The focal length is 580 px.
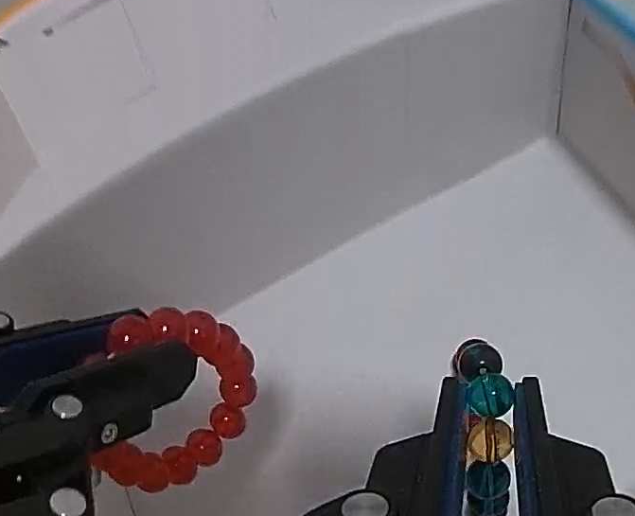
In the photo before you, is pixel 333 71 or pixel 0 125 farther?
pixel 0 125

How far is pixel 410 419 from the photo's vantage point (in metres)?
0.276

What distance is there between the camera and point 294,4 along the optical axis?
0.439 meters

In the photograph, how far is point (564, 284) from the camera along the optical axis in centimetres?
28.8

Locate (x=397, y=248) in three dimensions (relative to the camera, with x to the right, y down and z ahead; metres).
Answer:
(0.045, -0.005, 0.327)

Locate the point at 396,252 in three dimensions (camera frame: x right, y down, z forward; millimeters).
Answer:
(45, -3, 326)

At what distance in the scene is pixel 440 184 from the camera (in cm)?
33.3

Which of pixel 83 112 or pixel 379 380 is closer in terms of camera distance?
pixel 379 380

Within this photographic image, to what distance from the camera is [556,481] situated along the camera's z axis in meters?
0.078

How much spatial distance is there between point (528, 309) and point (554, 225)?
0.054 m

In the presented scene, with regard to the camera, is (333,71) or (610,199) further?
(610,199)

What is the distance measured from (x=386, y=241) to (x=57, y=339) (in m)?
0.219

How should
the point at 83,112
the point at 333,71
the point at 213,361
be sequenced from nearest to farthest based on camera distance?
1. the point at 213,361
2. the point at 333,71
3. the point at 83,112

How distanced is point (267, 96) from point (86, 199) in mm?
90

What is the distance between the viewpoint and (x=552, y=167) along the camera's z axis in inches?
12.89

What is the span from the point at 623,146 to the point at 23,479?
11.66 inches

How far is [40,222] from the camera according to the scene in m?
0.240

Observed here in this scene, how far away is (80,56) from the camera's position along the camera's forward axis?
415 mm

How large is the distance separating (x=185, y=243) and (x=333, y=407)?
0.359 feet

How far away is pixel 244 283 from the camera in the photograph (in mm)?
327

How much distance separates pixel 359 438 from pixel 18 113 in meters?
0.363

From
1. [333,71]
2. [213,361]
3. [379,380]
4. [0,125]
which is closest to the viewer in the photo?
[213,361]

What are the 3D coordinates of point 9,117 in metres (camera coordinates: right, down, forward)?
(-0.255, -0.105, 0.414)
